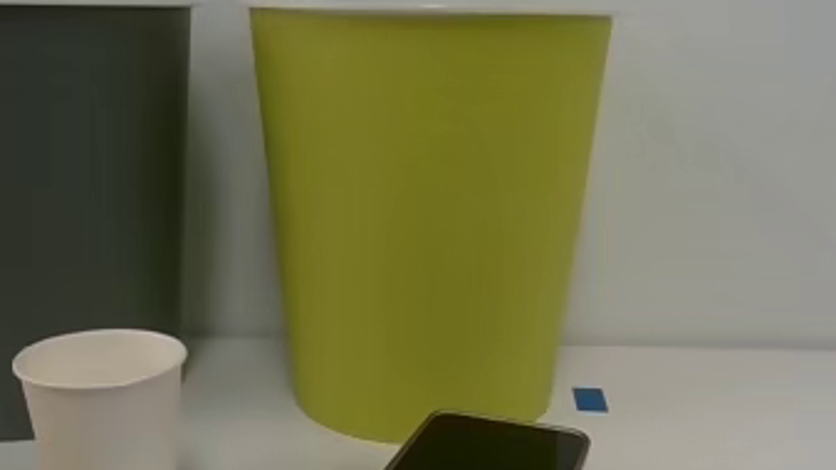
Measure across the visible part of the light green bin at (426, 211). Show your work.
True size ~ 16.5 cm
Edge pixels: (276, 220), (577, 230)
Apparent size = sqrt((577 - 276)**2 + (230 - 220)**2) = 301 px
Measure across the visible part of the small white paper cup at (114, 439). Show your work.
True size ~ 5.8 cm
Edge pixels: (35, 439), (176, 439)
Apparent size = 176 - 35 = 141 px
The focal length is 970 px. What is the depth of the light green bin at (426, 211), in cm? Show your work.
Distance from the camera = focal length * true size / apparent size = 970 * 16.5 / 301 = 53.2 cm
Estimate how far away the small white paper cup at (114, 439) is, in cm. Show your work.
Distance from the camera = focal length * true size / apparent size = 970 * 5.8 / 141 = 39.9 cm
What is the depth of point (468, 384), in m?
0.533
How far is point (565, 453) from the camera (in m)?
0.442
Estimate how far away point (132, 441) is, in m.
0.408
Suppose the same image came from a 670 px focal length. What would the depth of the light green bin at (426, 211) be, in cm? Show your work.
Distance from the camera = focal length * true size / apparent size = 670 * 16.5 / 301 = 36.7 cm
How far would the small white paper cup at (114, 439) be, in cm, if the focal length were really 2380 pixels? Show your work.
Distance from the camera = focal length * true size / apparent size = 2380 * 5.8 / 141 = 97.9 cm
